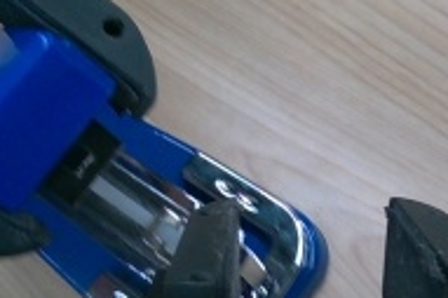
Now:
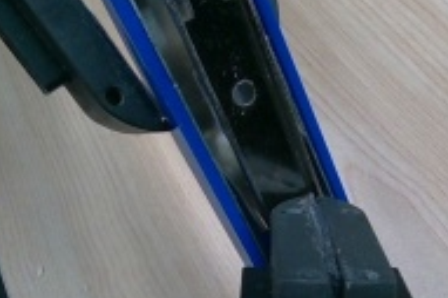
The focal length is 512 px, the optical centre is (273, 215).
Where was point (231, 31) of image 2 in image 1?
moved
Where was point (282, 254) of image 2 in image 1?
on the gripper
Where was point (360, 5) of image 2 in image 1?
out of view
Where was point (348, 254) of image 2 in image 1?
on the gripper
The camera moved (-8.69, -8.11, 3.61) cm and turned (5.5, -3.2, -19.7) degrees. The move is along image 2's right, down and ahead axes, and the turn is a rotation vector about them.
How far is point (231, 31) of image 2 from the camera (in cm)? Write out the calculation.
Match in image 1: it moved, so can't triangulate
Depth ≈ 9.8 cm
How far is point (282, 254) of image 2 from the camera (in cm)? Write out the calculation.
Match in image 1: it moves with the camera, so can't triangulate
Depth ≈ 7.2 cm
